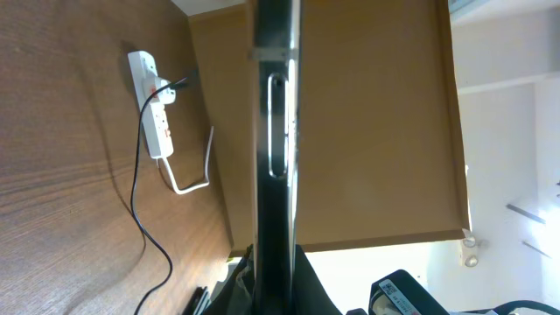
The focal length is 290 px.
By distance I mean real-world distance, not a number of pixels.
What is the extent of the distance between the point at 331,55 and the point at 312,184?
1.307ft

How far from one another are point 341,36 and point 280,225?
89.3cm

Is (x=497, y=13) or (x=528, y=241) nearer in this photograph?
(x=497, y=13)

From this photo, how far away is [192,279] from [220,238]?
0.23m

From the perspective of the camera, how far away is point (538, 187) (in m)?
2.57

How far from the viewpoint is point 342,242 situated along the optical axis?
0.92 metres

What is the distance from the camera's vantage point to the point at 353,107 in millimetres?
866

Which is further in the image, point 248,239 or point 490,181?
point 490,181

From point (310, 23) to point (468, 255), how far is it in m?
2.91

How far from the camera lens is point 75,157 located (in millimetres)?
368

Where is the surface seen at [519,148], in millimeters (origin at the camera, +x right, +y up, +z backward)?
(2141, 87, -2519)

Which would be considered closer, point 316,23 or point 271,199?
point 271,199

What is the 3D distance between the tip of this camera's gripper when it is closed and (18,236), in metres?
0.33

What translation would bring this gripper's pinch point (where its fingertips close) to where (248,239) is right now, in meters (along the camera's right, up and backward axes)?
(-0.109, -0.250, -0.897)

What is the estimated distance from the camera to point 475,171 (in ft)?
8.48

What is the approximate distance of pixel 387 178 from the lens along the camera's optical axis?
0.88 meters

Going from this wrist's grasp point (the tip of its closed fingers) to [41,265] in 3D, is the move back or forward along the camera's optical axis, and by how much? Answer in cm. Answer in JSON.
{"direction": "forward", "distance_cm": 20.5}

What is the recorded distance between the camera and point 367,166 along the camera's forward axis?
881mm

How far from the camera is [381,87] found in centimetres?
85.5

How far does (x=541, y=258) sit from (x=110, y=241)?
11.986 ft

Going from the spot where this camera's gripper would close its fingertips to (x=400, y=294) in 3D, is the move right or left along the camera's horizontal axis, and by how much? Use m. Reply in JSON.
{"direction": "right", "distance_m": 0.074}

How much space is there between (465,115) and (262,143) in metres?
2.95

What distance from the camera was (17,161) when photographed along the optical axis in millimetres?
293

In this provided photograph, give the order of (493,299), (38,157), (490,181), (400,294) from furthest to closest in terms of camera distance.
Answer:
(493,299) → (490,181) → (38,157) → (400,294)

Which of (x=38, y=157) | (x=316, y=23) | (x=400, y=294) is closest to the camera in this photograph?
(x=400, y=294)

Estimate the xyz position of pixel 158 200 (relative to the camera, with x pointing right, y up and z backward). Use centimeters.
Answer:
(-23.9, -8.4, -55.6)

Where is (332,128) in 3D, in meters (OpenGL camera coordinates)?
(0.158, 0.092, -0.876)
